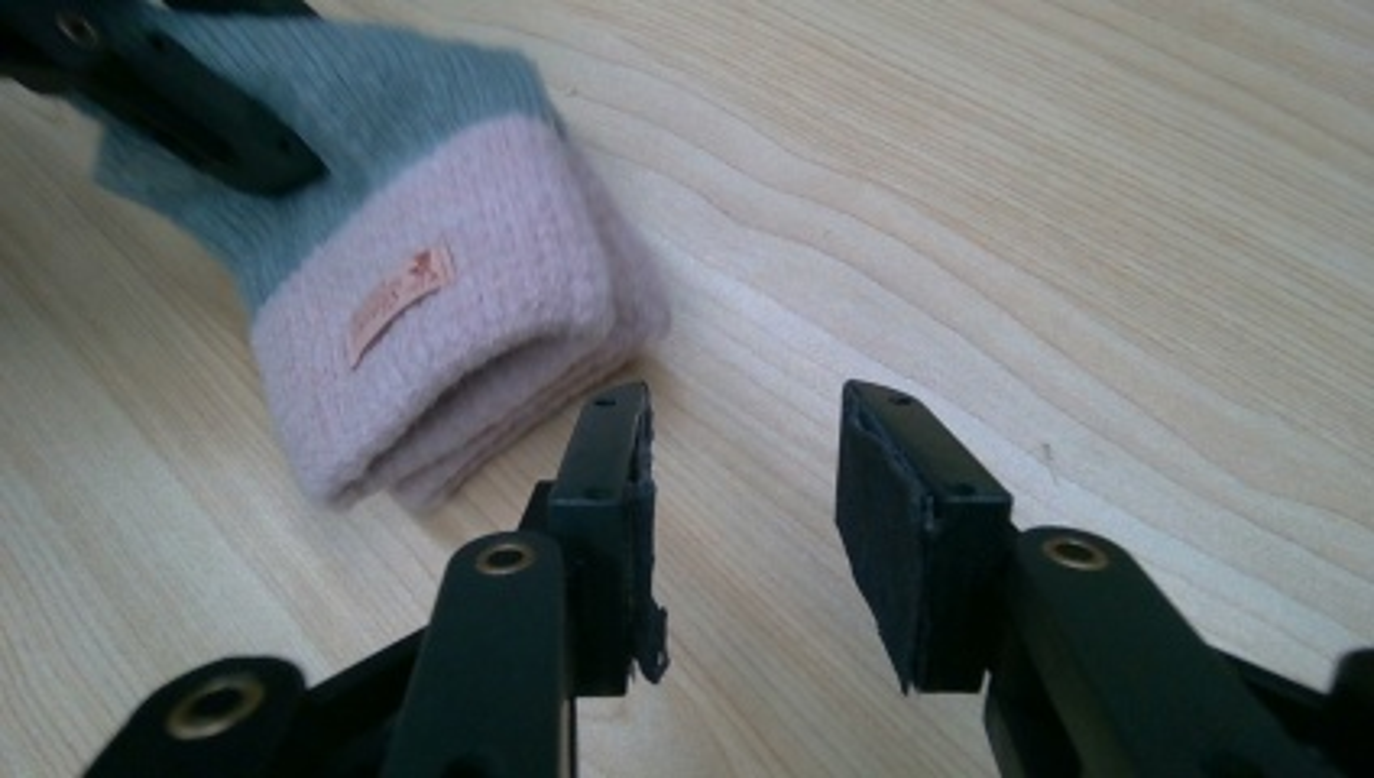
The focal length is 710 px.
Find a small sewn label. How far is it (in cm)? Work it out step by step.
Position in the image: (422, 277)
Opposite edges: (348, 342), (445, 255)
Size in pixels = sqrt((445 - 348)**2 + (342 - 255)**2) = 130 px
Actual size ~ 2.8 cm
Depth = focal length * actual size / size in pixels = 710 * 2.8 / 130 = 15.3 cm
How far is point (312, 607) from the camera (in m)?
0.160
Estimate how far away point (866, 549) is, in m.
0.090
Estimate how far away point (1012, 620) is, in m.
0.069
